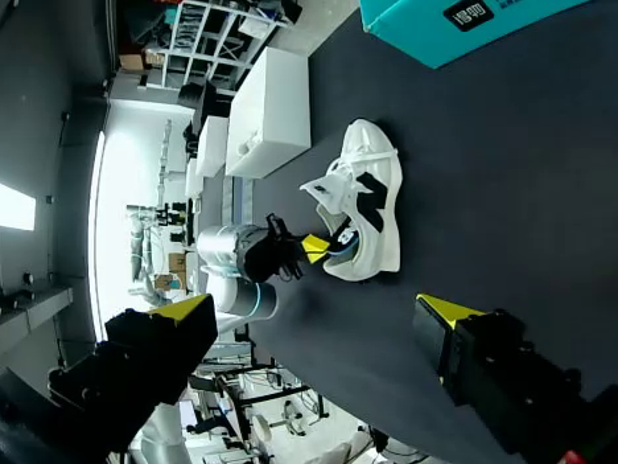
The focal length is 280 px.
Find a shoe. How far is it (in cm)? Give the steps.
Pixel: (358, 187)
Edge pixels: (318, 211), (398, 189)
Apparent span = sqrt((398 - 318)**2 + (211 - 189)**2) = 83 px
Actual span ~ 14.1 cm
Distance from the camera = focal length * actual span / apparent span = 280 * 14.1 / 83 = 47.6 cm
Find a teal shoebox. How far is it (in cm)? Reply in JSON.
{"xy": [425, 21], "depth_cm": 28.9}
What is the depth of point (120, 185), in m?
3.938
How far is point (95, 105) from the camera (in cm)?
367.8
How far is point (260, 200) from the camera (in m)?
1.043
